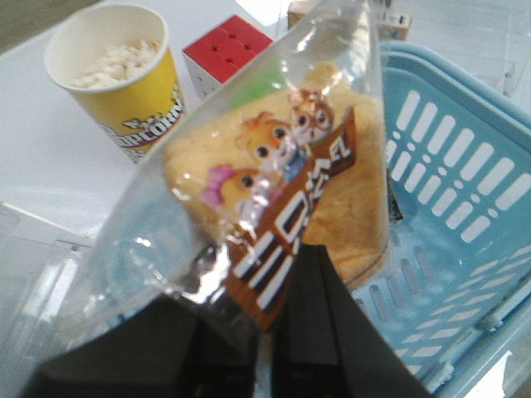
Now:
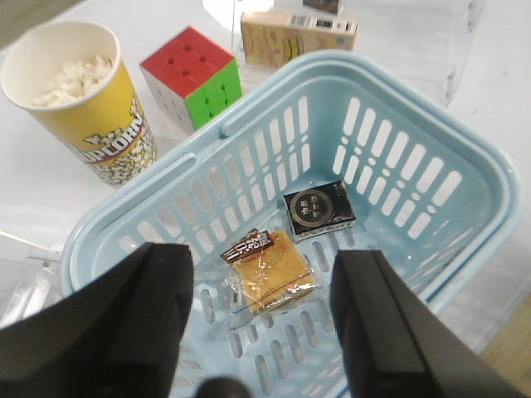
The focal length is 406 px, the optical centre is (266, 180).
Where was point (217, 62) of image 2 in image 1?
[262, 51]
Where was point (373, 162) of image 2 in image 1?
[428, 160]
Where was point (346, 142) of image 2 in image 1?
[398, 136]
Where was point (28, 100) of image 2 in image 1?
[69, 81]
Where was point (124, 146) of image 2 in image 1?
[162, 131]
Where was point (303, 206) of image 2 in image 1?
hidden
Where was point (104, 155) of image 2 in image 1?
[141, 140]
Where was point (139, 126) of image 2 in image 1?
[179, 112]
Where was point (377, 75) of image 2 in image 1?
[442, 64]
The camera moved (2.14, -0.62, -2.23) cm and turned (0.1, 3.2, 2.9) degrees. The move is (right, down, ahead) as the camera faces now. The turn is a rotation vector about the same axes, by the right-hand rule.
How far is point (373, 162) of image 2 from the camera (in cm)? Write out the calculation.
Same point in image 1: (428, 160)
Lens distortion: small
Without the rotation = (428, 160) rotated by (-0.1, -3.2, -2.9) degrees = (401, 154)
Parallax in x = 401 − 373 = 28 px
Pixels from centre = 401 − 266 = 135 px
Depth = (focal length × move right − pixels from centre × move ahead) ÷ parallax = (406 × 2.14 − 135 × (-2.23)) ÷ 28 = (868.84 − (-301.05)) ÷ 28 = 1169.89 ÷ 28 = 41.8 cm
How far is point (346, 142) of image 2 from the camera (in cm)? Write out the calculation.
Same point in image 1: (398, 136)
Lens distortion: small
Without the rotation = (398, 136) rotated by (-0.1, -3.2, -2.9) degrees = (371, 131)
Parallax in x = 371 − 346 = 25 px
Pixels from centre = 371 − 266 = 105 px
Depth = (focal length × move right − pixels from centre × move ahead) ÷ parallax = (406 × 2.14 − 105 × (-2.23)) ÷ 25 = (868.84 − (-234.15)) ÷ 25 = 1102.99 ÷ 25 = 44.1 cm
